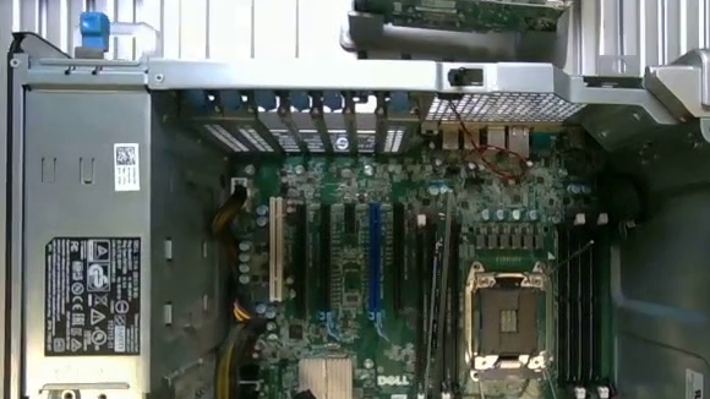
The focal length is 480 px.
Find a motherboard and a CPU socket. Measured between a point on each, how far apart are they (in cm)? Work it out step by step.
Motherboard: at (351, 240), depth ≈ 41.4 cm
CPU socket: at (504, 301), depth ≈ 41.8 cm
Gap across the image ≈ 14.3 cm
Depth gap = 41.8 - 41.4 = 0.4 cm
Straight-line distance = sqrt(gap across the image^2 + depth gap^2) = sqrt(14.3^2 + 0.4^2) = 14.3 cm
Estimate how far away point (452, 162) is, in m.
0.419
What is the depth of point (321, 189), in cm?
41.3
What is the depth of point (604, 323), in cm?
42.2
